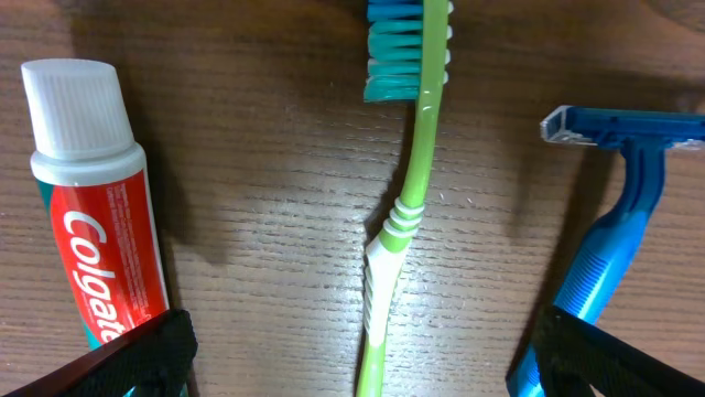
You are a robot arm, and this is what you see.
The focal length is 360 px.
**Compute the up-down displacement of the green toothbrush at 410,31 from the gripper's pointing axis in the tool frame.**
A correction of 0.071 m up.

**Please find the distance between the blue razor at 642,132 and the gripper's fingertips.**
Roughly 0.086 m.

**Relative to the gripper, how far over to the left or right is the green toothbrush at 410,31?**
Something like 0.013 m to the right.

**How far does the arm still need to advance before the fingertips are even with the green toothbrush at 410,31?**
It's 0.013 m.

